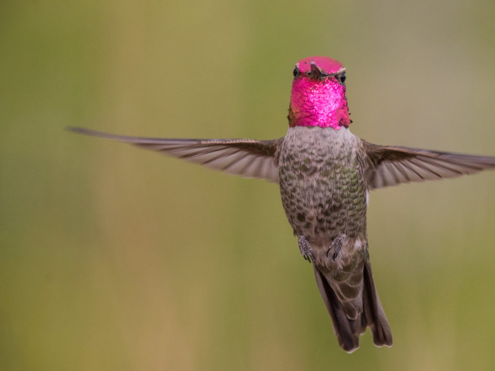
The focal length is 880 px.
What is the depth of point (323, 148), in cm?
19.8
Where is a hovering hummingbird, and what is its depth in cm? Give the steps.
Location: (326, 187)
Opposite edges: (73, 127), (390, 333)
Apparent size = sqrt((390 - 73)^2 + (333 - 127)^2) = 378 px
True size ≈ 8.9 cm
Depth = focal length * true size / apparent size = 880 * 8.9 / 378 = 20.7 cm
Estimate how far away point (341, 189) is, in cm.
20.2
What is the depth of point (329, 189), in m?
0.202
